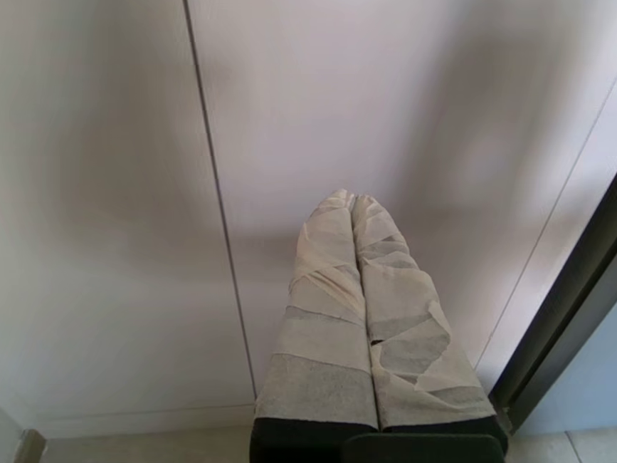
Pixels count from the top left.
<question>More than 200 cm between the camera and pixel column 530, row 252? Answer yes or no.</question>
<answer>no</answer>
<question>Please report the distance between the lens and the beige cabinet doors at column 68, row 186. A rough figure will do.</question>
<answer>The depth is 56 cm.</answer>
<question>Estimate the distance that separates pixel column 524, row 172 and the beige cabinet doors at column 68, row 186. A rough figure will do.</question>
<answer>~57 cm</answer>
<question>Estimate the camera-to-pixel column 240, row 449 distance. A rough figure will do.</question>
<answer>Roughly 107 cm from the viewpoint.</answer>
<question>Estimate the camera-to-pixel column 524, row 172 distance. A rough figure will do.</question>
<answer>About 61 cm.</answer>
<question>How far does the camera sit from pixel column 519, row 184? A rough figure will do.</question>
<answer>Around 63 cm.</answer>
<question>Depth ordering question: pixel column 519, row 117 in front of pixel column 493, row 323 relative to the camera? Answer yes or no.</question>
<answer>yes</answer>
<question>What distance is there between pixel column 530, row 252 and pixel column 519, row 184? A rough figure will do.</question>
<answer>It comes to 16 cm.</answer>
